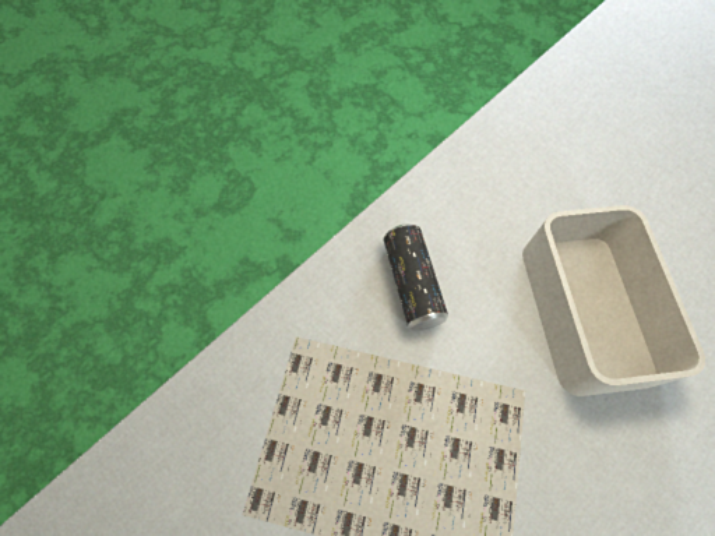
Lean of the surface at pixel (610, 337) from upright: 90 deg
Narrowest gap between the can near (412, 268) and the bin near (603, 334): 12.8 centimeters
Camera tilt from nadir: 24 deg
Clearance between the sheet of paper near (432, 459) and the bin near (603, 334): 4.5 centimeters
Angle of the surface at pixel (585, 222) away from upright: 0 deg
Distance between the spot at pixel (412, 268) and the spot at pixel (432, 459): 22.8 centimeters
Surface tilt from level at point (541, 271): 90 deg
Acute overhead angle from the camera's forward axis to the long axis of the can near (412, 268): 14 deg
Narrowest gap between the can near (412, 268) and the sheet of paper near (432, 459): 4.2 centimeters
